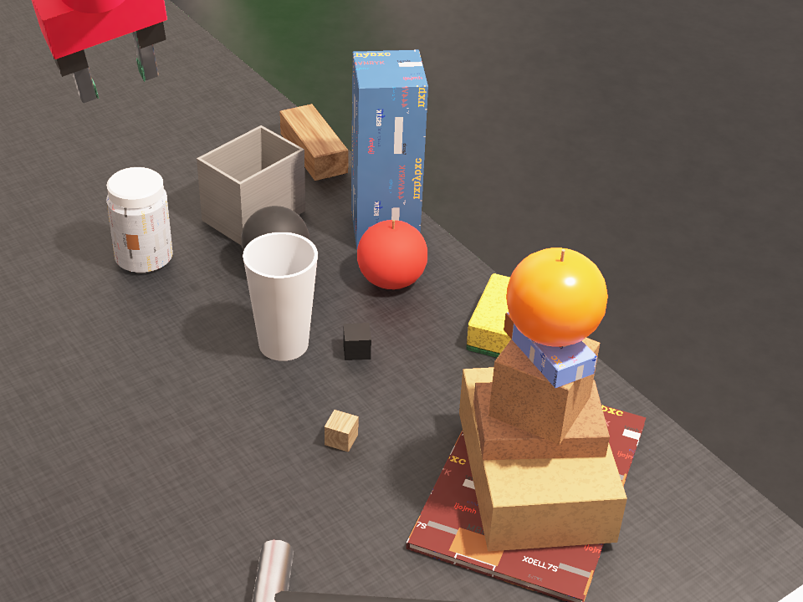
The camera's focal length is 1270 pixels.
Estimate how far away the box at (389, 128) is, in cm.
133.0
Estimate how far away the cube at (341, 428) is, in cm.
116.1
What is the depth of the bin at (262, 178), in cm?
140.1
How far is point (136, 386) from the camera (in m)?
1.19
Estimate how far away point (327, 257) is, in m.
1.35
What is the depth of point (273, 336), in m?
1.21
